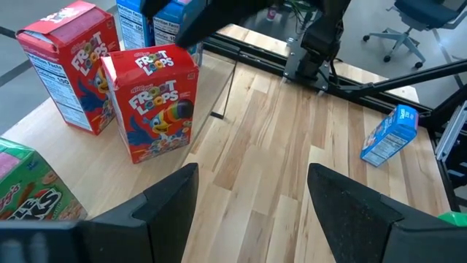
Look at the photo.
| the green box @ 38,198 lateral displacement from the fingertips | 143mm to the left |
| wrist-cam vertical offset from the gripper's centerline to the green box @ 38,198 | 40mm down |
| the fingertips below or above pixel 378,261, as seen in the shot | above |
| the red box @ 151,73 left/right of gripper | left |
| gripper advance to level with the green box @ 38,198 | 36mm |
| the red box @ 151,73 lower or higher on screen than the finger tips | higher |
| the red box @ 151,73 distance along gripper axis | 100mm |
